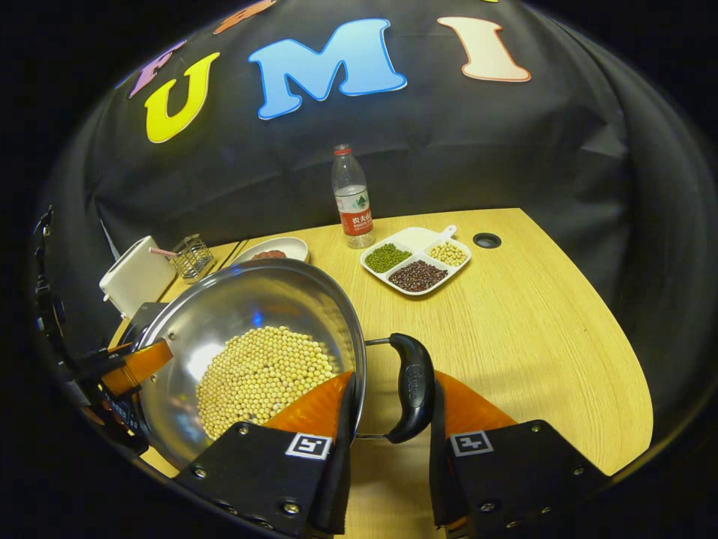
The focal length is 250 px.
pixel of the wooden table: column 541, row 337
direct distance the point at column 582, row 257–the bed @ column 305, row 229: bed not found
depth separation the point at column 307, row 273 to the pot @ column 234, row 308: 4 cm
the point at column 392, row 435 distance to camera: 9 cm
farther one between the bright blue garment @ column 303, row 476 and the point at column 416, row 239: can't see any bright blue garment
